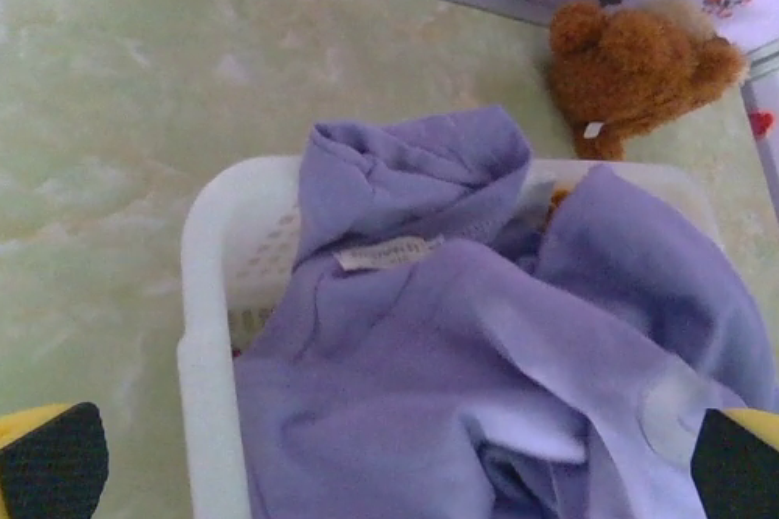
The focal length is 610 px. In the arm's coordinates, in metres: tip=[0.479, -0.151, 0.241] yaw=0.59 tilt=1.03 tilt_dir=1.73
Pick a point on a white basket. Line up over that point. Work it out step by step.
White basket: at (242, 226)
Going straight down, the gripper lands at: (179, 421)
Gap right in the picture ~ 0.017 m
Gap up in the picture ~ 0.070 m
Picture right, in the arm's axes = (cos(yaw), sin(yaw)) = (cos(0.59), sin(0.59)) = (0.831, 0.556)
Picture up, in the arm's axes = (-sin(yaw), cos(yaw)) = (-0.556, 0.831)
Move = gap right * picture right + gap up * picture up = 0.017 * (0.831, 0.556) + 0.070 * (-0.556, 0.831) = (-0.025, 0.068) m
Goal = tip + move = (0.479, -0.151) + (-0.025, 0.068) = (0.454, -0.083) m
Length of the move = sqrt((-0.025)**2 + 0.068**2) = 0.072 m
Already lined up (within 0.02 m)? 0.072 >= 0.02, so no
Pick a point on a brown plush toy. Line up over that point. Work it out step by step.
Brown plush toy: at (633, 67)
Going straight down, the gripper lands at: (179, 421)
Gap right in the picture ~ 0.298 m
Gap up in the picture ~ 0.254 m
Picture right, in the arm's axes = (cos(yaw), sin(yaw)) = (cos(0.59), sin(0.59)) = (0.831, 0.556)
Picture up, in the arm's axes = (-sin(yaw), cos(yaw)) = (-0.556, 0.831)
Move = gap right * picture right + gap up * picture up = 0.298 * (0.831, 0.556) + 0.254 * (-0.556, 0.831) = (0.106, 0.377) m
Goal = tip + move = (0.479, -0.151) + (0.106, 0.377) = (0.585, 0.226) m
Length of the move = sqrt(0.106**2 + 0.377**2) = 0.392 m
Already lined up (within 0.02 m)? 0.392 >= 0.02, so no
